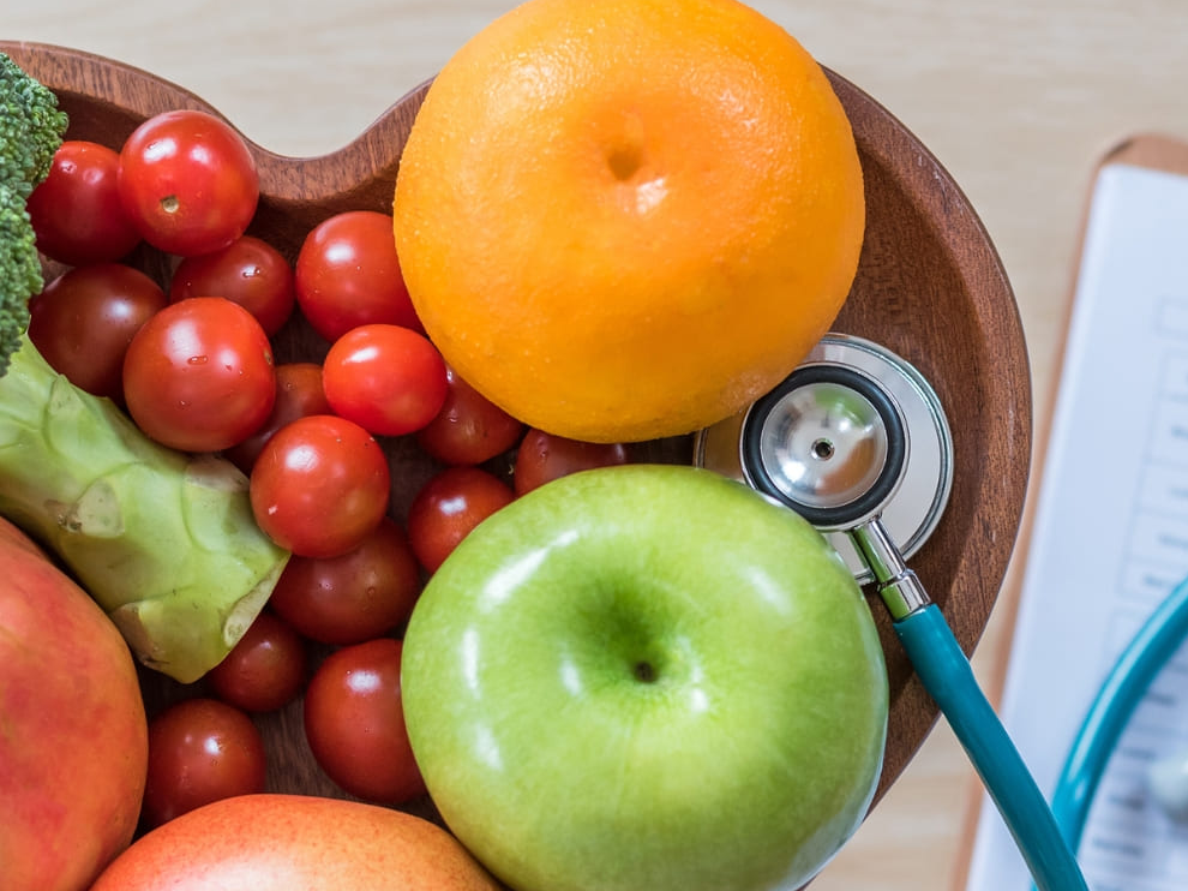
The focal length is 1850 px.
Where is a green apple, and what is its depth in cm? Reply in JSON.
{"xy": [643, 697], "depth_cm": 30.2}
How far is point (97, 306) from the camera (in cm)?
33.1
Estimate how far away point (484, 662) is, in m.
0.300
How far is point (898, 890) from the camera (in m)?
0.452
